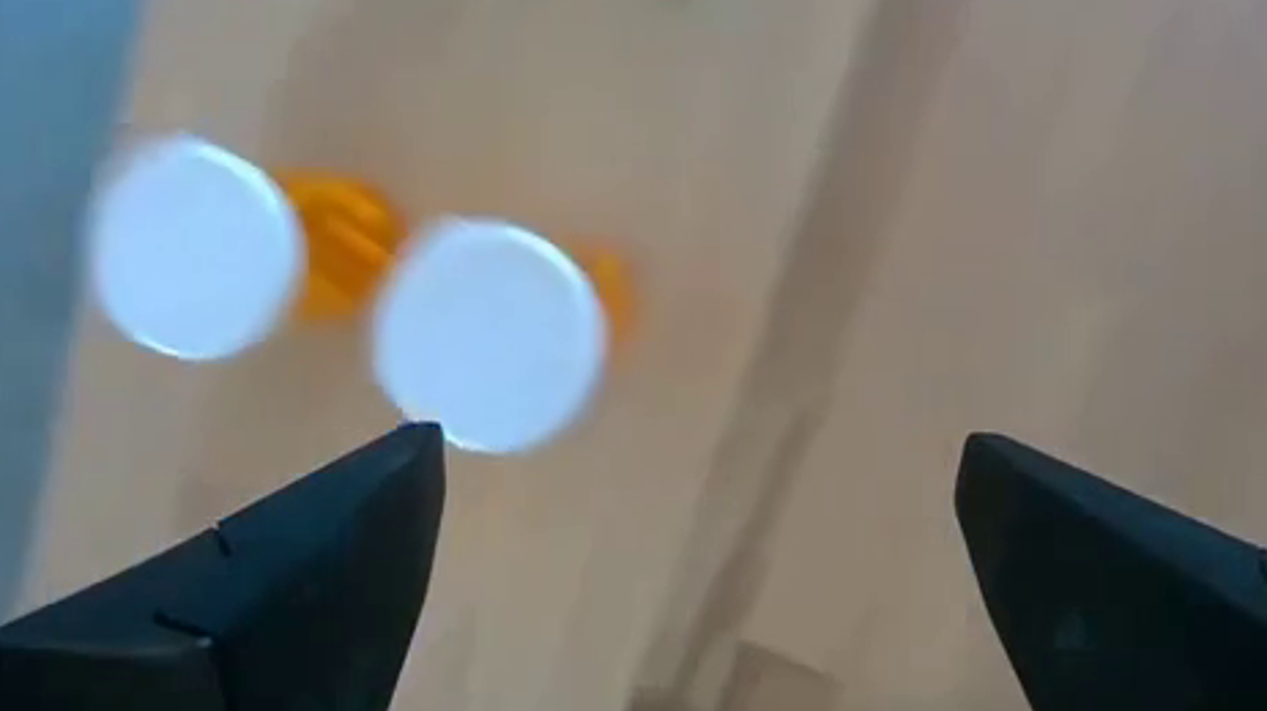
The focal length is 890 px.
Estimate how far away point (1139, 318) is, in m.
0.35
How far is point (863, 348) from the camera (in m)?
0.37
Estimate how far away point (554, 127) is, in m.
0.23
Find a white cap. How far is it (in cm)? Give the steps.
Position in the image: (491, 310)
Edges: (387, 285), (595, 389)
Size in pixels = √((595 - 387)² + (389 - 285)²) = 233 px
Actual size ≈ 4.7 cm
Depth = focal length × actual size / size in pixels = 890 × 4.7 / 233 = 18.0 cm
